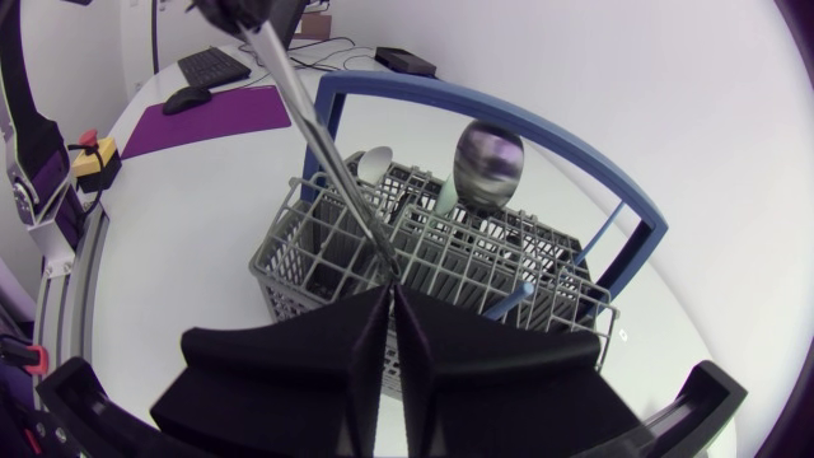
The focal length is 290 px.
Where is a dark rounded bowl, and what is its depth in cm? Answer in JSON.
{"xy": [487, 166], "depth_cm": 15.3}
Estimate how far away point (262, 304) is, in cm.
24.7
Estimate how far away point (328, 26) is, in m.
1.707
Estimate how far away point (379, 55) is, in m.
0.964
